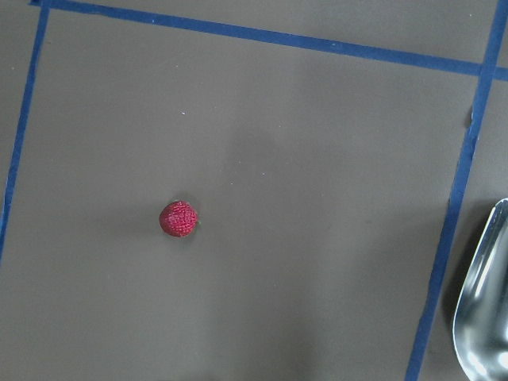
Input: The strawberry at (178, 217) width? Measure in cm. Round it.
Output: 3cm
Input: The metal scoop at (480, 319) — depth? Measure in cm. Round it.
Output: 27cm
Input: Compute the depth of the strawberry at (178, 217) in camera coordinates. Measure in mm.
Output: 308mm
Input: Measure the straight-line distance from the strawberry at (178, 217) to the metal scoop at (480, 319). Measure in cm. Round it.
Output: 25cm
